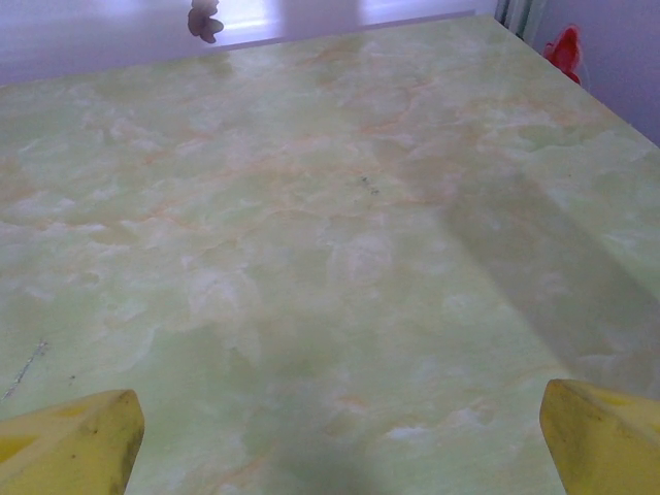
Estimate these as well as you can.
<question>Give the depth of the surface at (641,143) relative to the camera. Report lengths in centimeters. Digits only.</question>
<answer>25.7</answer>
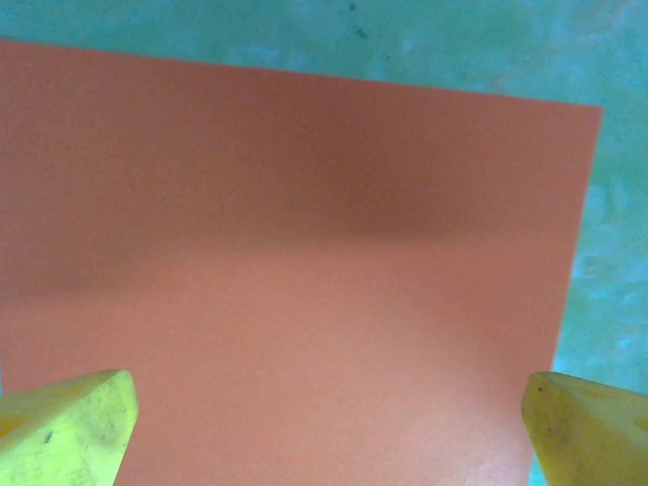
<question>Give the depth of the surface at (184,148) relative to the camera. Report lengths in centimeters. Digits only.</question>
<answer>11.8</answer>
